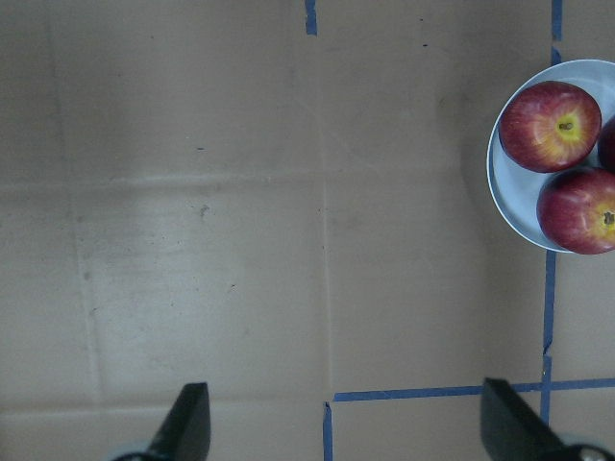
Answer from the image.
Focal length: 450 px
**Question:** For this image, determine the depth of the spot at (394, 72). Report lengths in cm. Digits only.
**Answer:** 42.9

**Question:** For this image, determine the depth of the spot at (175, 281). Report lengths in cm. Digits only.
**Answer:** 45.8

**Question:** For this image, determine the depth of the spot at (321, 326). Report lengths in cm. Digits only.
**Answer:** 46.7

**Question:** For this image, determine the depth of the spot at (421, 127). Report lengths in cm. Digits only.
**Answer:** 43.7

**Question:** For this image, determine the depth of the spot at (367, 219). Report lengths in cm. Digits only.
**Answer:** 45.1

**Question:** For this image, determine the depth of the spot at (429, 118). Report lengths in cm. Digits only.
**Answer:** 43.6

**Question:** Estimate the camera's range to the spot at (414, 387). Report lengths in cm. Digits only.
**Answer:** 47.9

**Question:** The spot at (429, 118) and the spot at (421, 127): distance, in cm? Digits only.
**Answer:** 1.1

